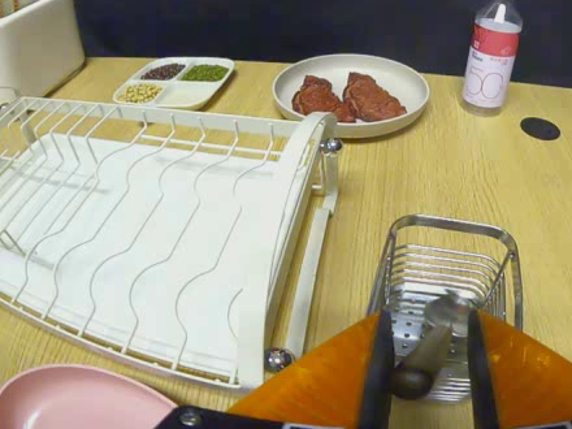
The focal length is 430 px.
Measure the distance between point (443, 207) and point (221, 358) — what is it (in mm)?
229

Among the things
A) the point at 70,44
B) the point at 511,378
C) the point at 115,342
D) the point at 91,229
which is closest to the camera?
the point at 511,378

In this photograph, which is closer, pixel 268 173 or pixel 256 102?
pixel 268 173

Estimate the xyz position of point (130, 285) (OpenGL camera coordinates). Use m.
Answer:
(-0.118, -0.062, -0.298)

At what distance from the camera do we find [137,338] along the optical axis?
0.868 feet

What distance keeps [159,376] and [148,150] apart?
0.834 feet

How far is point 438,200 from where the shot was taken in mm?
354

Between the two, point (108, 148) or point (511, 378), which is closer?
point (511, 378)

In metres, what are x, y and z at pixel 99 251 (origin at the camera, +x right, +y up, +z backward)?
(-0.154, -0.039, -0.323)

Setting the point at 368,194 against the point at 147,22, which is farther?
the point at 147,22

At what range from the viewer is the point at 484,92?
436mm

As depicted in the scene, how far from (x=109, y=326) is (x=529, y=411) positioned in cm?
26.5

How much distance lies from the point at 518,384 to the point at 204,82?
0.520m

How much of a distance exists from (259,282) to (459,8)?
1.875ft

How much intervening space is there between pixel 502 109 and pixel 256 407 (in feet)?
1.646

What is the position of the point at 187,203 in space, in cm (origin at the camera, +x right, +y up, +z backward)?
(-8.4, 0.8, -35.7)

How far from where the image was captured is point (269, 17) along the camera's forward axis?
634mm

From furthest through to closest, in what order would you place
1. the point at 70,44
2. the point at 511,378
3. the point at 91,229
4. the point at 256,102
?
the point at 70,44 > the point at 256,102 > the point at 91,229 > the point at 511,378

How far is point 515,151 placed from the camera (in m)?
0.395

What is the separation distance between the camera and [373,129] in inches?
16.51

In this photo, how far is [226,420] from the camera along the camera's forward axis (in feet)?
0.285

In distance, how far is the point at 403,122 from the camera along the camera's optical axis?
0.431 metres

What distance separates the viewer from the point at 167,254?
0.319 metres
